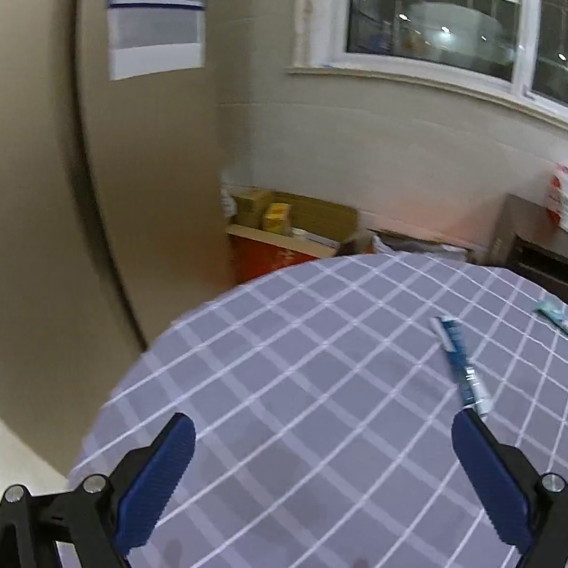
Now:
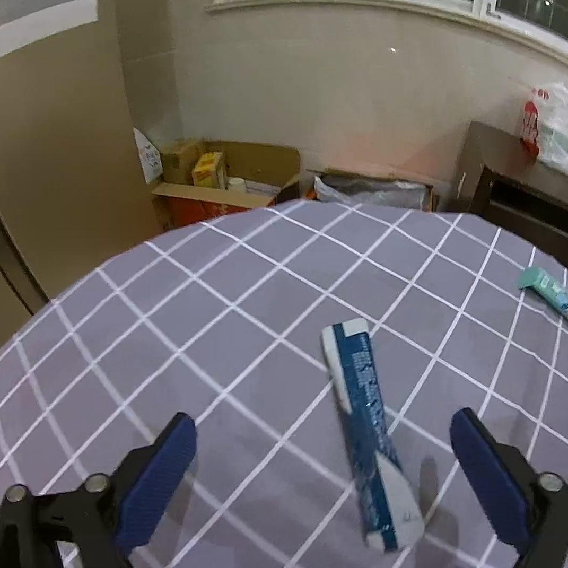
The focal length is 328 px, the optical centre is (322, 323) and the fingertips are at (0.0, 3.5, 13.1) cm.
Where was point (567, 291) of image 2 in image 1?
[564, 313]
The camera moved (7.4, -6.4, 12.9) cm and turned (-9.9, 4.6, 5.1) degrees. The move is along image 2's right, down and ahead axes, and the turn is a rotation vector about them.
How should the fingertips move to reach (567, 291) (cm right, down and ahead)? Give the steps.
In image 1: (564, 313)
Lens distortion: large, but it has little effect on this depth
Without the rotation = (564, 313) rotated by (9.9, -4.6, -5.1) degrees = (527, 238)
Disparity in y = 238 - 291 = -53 px
Pixels from centre = 238 - 323 = -85 px
Depth = (focal length · move down - pixels from centre · move ahead) / disparity = (328 · (-6.4) - (-85) · 12.9) / (-53) = (-2099.2 - (-1096.5)) / (-53) = -1002.7 / (-53) = 18.9 cm
Right of the camera ≈ 17.9 cm
Down from the camera ≈ -2.3 cm
Offset = (right, down, depth) - fingertips = (17.9, -2.3, 18.9) - (0.0, 3.5, 13.1) = (17.9, -5.8, 5.8) cm
Would closing now pinch that exact spot? no
